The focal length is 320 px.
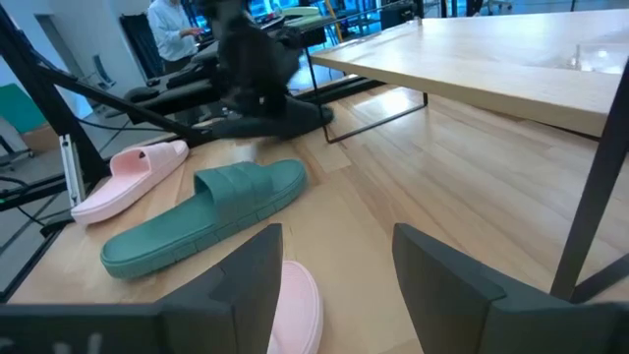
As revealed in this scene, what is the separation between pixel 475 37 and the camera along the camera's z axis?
0.337 metres

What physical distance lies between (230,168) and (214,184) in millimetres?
44

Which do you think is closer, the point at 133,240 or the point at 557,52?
the point at 557,52

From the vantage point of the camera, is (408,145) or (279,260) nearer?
(279,260)

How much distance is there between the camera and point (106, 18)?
4.472 m

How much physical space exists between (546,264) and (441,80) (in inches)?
6.58

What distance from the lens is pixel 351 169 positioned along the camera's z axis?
0.451 m

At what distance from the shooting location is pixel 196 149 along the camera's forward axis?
27.22 inches

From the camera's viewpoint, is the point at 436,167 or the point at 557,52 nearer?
the point at 557,52

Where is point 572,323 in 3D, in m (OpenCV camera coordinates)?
(0.035, 0.019, 0.043)

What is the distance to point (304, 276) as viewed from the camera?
10.43 inches

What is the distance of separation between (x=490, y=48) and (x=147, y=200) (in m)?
0.526

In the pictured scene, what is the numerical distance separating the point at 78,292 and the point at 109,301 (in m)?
0.061

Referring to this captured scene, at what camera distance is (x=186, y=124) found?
2.295 feet

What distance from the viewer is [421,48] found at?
1.152 feet

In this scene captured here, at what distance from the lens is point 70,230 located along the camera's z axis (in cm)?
51.1

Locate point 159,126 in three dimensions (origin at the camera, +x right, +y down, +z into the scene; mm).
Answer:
(-328, -113, 684)
